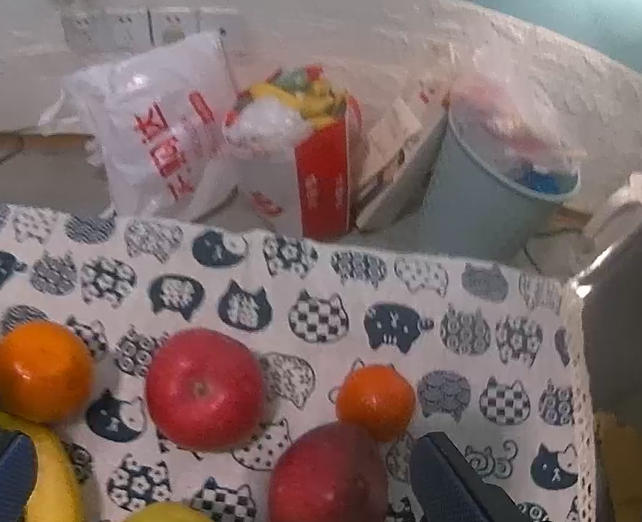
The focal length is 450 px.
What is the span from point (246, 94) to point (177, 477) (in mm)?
561

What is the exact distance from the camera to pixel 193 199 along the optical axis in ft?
2.523

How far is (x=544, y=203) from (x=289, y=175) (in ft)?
1.227

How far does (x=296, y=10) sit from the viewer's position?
656 mm

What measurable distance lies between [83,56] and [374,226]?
0.639 metres

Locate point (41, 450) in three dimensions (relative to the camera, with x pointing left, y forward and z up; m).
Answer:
(0.158, 0.207, -0.109)

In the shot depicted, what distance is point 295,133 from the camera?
58.9 cm

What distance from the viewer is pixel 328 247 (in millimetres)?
328

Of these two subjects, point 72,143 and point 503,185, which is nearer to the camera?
point 503,185

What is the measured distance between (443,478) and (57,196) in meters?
0.919

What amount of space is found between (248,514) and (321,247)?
188 mm

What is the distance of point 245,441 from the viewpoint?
263 millimetres

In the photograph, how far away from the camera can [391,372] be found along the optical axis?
0.265 metres

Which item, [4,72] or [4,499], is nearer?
[4,499]

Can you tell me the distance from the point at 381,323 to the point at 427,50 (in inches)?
22.41

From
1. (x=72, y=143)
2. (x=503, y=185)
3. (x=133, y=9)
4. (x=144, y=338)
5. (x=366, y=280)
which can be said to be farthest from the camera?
(x=72, y=143)

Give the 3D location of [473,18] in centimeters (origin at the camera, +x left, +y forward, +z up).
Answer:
(-27.0, 63.9, 39.8)

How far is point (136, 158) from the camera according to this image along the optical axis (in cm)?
66.7

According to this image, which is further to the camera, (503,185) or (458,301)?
(503,185)

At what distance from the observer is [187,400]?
219 millimetres

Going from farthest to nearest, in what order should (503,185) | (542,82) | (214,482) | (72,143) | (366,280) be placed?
1. (72,143)
2. (542,82)
3. (503,185)
4. (366,280)
5. (214,482)

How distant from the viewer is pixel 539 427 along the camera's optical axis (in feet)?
0.919

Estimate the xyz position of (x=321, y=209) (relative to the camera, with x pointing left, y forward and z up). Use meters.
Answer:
(-0.002, 0.715, 0.081)
